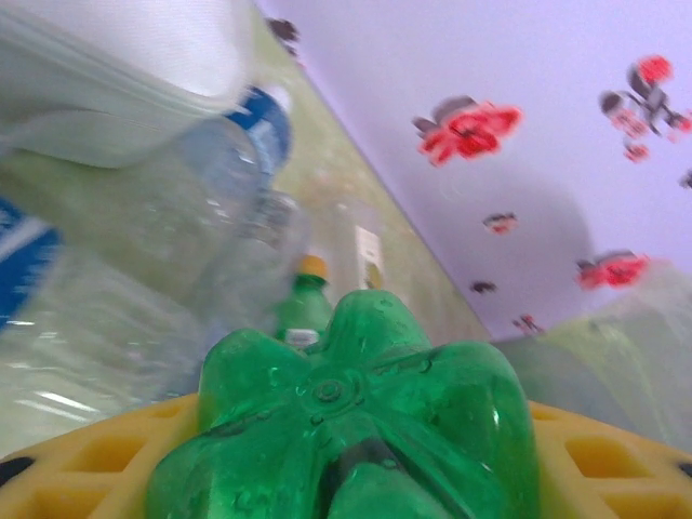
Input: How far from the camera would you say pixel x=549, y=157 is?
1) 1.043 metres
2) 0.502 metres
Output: 2) 0.502 metres
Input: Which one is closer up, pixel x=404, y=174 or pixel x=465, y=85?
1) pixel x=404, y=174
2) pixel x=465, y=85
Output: 2) pixel x=465, y=85
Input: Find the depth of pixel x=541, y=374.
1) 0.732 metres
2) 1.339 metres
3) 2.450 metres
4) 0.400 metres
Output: 4) 0.400 metres
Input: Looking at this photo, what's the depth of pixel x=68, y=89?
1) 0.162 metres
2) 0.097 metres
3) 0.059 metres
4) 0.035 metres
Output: 1) 0.162 metres
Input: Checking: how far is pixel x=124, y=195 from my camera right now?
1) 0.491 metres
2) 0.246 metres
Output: 2) 0.246 metres
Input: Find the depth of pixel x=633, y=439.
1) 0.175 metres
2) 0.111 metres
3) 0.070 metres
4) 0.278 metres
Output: 3) 0.070 metres
